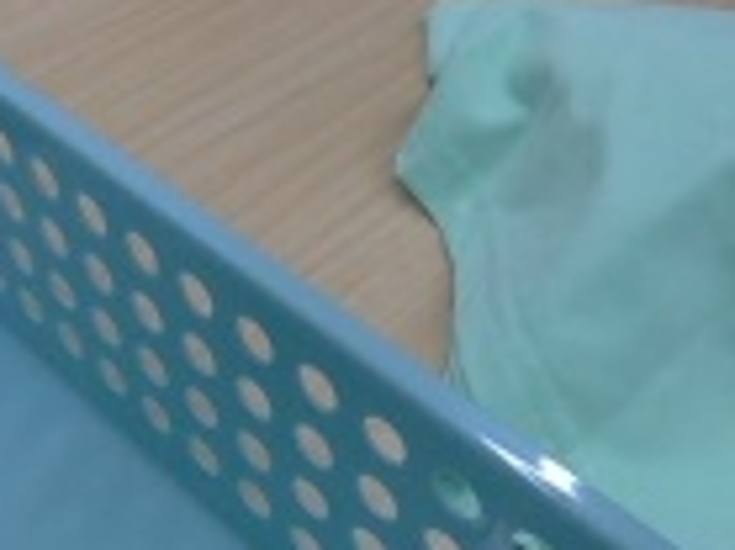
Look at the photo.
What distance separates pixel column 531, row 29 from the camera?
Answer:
The depth at pixel column 531, row 29 is 315 mm.
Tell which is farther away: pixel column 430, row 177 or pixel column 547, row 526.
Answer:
Of the two, pixel column 430, row 177 and pixel column 547, row 526, the farther is pixel column 430, row 177.
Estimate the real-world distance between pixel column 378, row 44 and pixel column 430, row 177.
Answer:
Going straight from pixel column 378, row 44 to pixel column 430, row 177 covers 81 mm.
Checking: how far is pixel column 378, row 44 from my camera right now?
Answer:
The camera is separated from pixel column 378, row 44 by 383 mm.
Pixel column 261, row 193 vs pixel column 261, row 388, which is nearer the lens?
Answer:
Comparing pixel column 261, row 193 with pixel column 261, row 388, the nearer to the camera is pixel column 261, row 388.
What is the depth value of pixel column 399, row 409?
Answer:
Pixel column 399, row 409 lies at roughly 178 mm from the camera.
